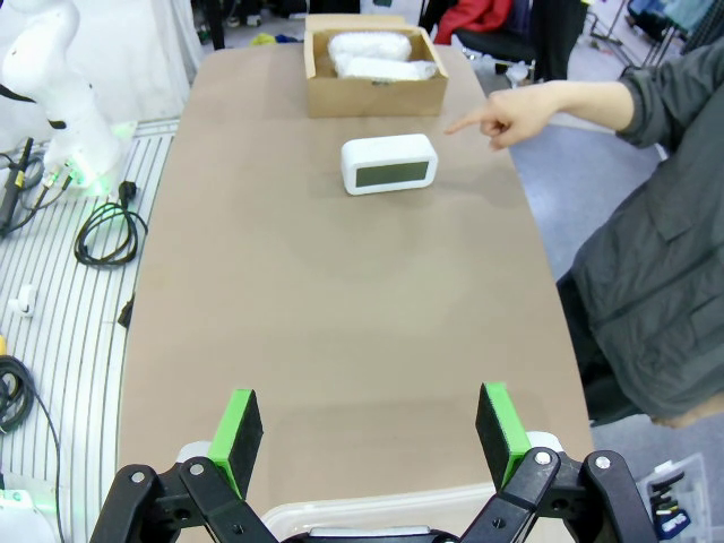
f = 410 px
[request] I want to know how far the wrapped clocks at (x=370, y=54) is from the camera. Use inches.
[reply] 27.5 inches
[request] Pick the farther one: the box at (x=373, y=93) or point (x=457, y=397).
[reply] The box at (x=373, y=93)
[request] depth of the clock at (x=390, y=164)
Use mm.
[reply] 569 millimeters
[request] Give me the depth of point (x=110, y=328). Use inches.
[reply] 24.6 inches
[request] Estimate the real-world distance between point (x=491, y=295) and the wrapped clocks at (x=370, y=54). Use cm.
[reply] 49.8 centimeters
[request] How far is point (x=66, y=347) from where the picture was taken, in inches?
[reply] 23.6 inches
